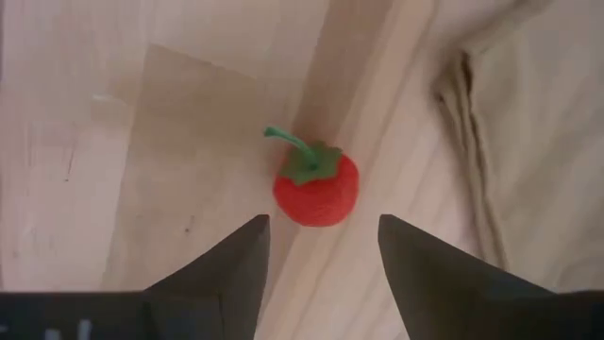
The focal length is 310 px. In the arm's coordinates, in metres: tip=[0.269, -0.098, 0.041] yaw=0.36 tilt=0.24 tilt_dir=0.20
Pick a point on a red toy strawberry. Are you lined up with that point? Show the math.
Red toy strawberry: pixel (315, 189)
Spot straight below the gripper: (311, 195)
Offset right in the picture: about 0.002 m
Offset up in the picture: about 0.002 m
Picture right, in the arm's axes = (cos(yaw), sin(yaw)) = (cos(0.36), sin(0.36)) = (0.936, 0.352)
Picture up, in the arm's axes = (-sin(yaw), cos(yaw)) = (-0.352, 0.936)
Move = offset right * picture right + offset up * picture up = 0.002 * (0.936, 0.352) + 0.002 * (-0.352, 0.936) = (0.001, 0.003) m
Target = tip + move = (0.269, -0.098) + (0.001, 0.003) = (0.270, -0.095) m
Length of the move = sqrt(0.001^2 + 0.003^2) = 0.003 m
Lined up (within 0.02 m)? 0.003 < 0.02, so yes
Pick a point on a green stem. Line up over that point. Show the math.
Green stem: pixel (309, 152)
Spot straight below the gripper: (311, 195)
Offset right in the picture: about 0.000 m
Offset up in the picture: about 0.017 m
Picture right, in the arm's axes = (cos(yaw), sin(yaw)) = (cos(0.36), sin(0.36)) = (0.936, 0.352)
Picture up, in the arm's axes = (-sin(yaw), cos(yaw)) = (-0.352, 0.936)
Move = offset right * picture right + offset up * picture up = 0.000 * (0.936, 0.352) + 0.017 * (-0.352, 0.936) = (-0.006, 0.016) m
Target = tip + move = (0.269, -0.098) + (-0.006, 0.016) = (0.263, -0.082) m
Length of the move = sqrt((-0.006)^2 + 0.016^2) = 0.017 m
Lined up to begin with (within 0.02 m)? 0.017 < 0.02, so yes
